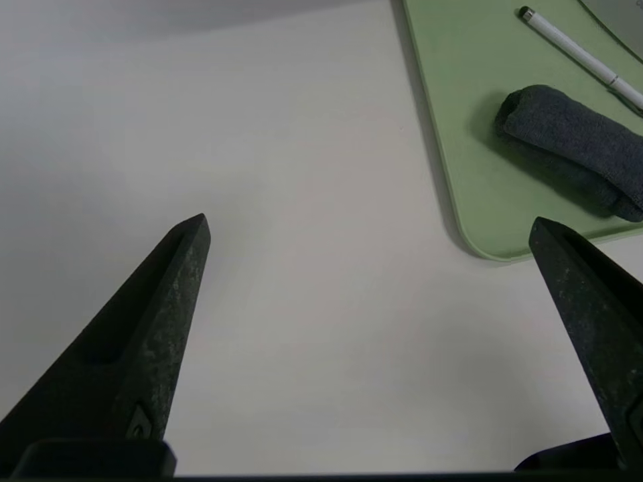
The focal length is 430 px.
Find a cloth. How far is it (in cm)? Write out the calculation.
Position in the image: (581, 150)
Opposite edges: (564, 182), (601, 114)
Size in pixels = √((601 − 564)² + (182 − 114)²) = 77 px
Actual size ≈ 5.1 cm
Distance = focal length × actual size ÷ size in pixels = 430 × 5.1 ÷ 77 = 28.5 cm
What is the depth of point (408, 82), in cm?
33.8
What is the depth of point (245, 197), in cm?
32.3
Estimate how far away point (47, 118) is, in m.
0.320
